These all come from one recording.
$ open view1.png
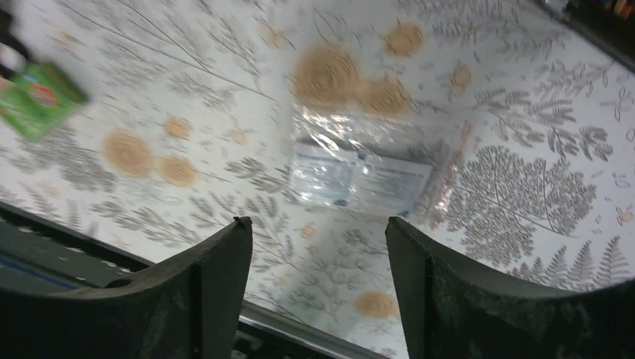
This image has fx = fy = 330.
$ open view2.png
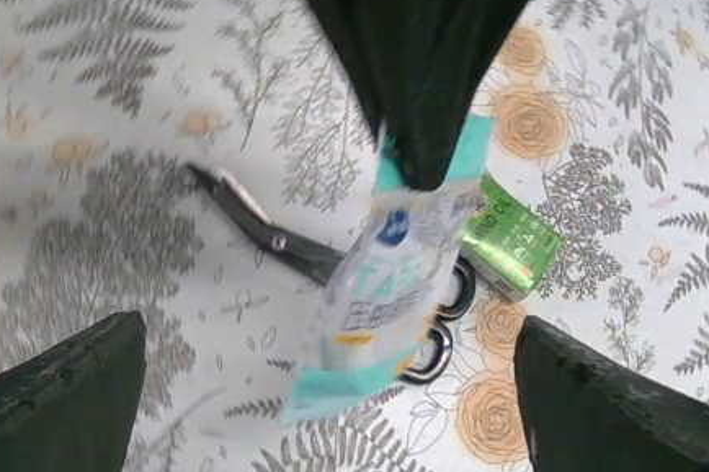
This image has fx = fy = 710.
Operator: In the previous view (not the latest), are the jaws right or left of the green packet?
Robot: right
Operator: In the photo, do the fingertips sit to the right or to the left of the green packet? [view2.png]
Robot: left
